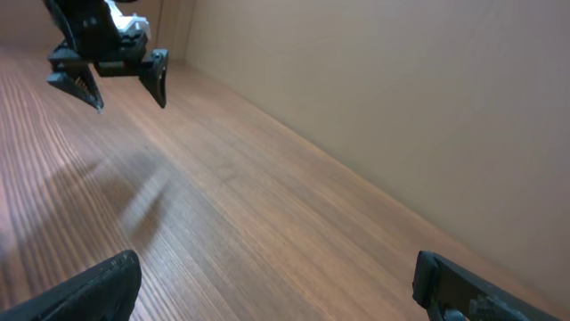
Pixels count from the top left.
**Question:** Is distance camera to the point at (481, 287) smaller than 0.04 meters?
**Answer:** no

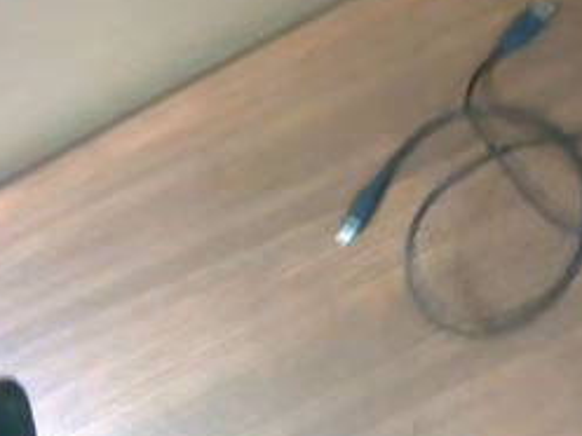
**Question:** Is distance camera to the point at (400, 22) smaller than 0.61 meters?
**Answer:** yes

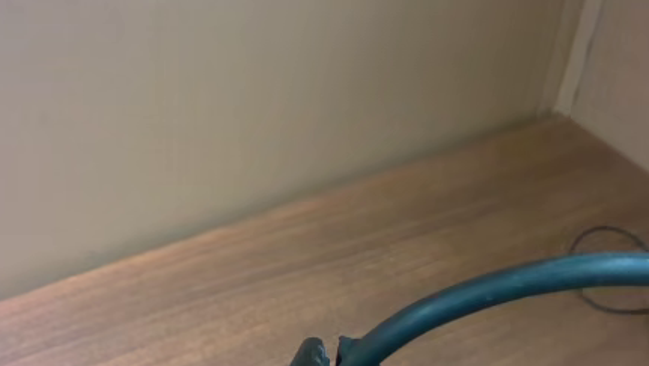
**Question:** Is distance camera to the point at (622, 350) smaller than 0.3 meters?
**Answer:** no

